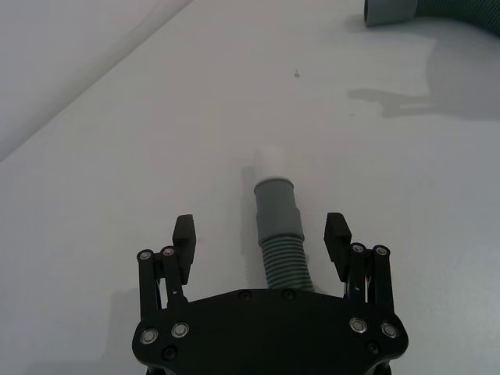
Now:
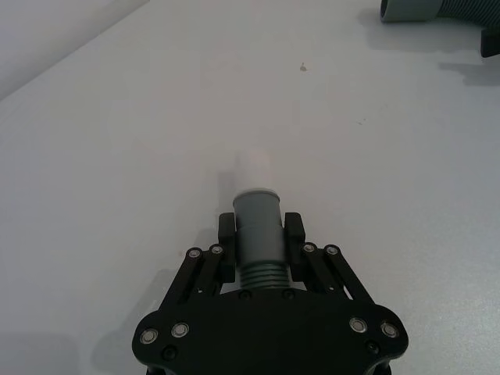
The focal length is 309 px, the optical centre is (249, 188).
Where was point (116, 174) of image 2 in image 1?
[140, 177]
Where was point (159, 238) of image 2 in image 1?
hidden
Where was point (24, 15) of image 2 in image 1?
[55, 49]
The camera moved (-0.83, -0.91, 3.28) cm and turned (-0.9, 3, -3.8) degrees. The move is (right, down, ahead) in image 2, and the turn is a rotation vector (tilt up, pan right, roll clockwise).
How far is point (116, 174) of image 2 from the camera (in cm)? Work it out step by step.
Same point in image 1: (140, 177)
Lens distortion: small
With the camera's turn undone = (140, 177) rotated by (0.9, -3, 3.8) degrees = (123, 164)
Shift in y = 164 - 174 = -10 px
Pixels from centre = 164 - 188 = -24 px
Depth = (focal length × move down - pixels from centre × move ahead) / shift = (309 × (-0.91) - (-24) × 3.28) / (-10) = (-281.19 - (-78.72)) / (-10) = -202.47 / (-10) = 20.2 cm
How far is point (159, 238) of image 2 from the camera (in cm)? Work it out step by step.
Same point in image 1: hidden, so can't triangulate
Depth ≈ 18.4 cm
